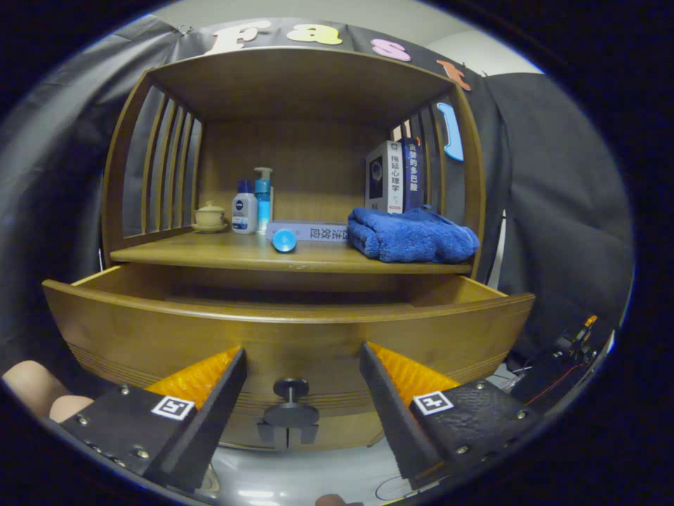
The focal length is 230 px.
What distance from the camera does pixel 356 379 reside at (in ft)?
0.495

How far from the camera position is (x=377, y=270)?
273mm

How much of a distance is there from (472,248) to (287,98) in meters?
0.507

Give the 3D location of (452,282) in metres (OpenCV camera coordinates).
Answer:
(0.179, 0.048, 0.319)

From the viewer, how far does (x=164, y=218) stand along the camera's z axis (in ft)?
1.232

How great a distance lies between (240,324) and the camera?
128mm

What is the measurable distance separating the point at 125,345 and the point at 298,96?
22.80 inches

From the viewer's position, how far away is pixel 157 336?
117 millimetres

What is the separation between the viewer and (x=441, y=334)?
161 millimetres

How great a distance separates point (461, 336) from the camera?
168 mm

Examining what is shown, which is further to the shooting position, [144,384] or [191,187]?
[191,187]

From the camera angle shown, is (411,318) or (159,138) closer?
(411,318)

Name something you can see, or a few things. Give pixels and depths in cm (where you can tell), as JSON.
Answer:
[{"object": "towel", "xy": [411, 235], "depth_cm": 27.4}, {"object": "drawer", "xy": [284, 330], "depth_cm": 13.4}, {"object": "knob", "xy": [291, 388]}, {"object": "countertop", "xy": [242, 253]}]

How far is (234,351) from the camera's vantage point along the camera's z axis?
4.79 inches

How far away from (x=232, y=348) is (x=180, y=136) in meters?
0.516

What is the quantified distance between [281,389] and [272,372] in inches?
0.65

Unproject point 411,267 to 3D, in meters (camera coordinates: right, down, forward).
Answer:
(0.095, 0.020, 0.280)

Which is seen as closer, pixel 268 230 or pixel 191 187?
pixel 268 230
